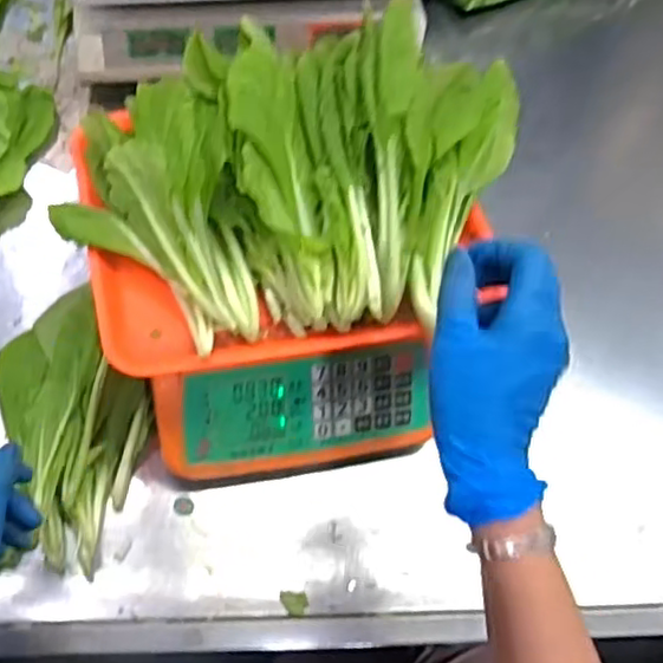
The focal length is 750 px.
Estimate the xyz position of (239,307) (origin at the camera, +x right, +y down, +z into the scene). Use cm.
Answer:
(-6.6, -1.5, 52.9)

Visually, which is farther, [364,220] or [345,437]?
[345,437]

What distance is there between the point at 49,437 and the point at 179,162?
0.226 meters

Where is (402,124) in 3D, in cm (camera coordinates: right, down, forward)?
(4.1, -13.2, 53.3)

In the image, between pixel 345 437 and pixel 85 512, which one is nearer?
pixel 85 512

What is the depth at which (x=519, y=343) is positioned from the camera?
40.9cm

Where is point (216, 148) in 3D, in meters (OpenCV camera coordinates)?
(-0.079, -0.120, 0.516)

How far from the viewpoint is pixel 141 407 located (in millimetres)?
594

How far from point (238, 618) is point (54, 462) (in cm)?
18.2

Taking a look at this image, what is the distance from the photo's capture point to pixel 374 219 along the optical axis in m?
0.537

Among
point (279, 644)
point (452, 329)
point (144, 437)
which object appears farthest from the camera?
point (144, 437)

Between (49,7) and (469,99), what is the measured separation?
20.11 inches

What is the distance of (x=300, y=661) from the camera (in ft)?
3.096

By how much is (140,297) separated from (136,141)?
0.108m

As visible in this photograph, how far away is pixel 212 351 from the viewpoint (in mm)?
518

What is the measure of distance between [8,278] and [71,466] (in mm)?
209

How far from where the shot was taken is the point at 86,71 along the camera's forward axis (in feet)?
2.363

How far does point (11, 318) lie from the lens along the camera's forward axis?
62.8cm

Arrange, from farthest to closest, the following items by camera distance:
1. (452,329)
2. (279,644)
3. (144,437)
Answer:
(144,437) → (279,644) → (452,329)

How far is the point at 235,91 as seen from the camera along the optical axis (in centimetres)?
51.6

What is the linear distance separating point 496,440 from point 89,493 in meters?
0.309

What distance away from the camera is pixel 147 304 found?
0.543 metres

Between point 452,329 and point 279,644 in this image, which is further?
point 279,644
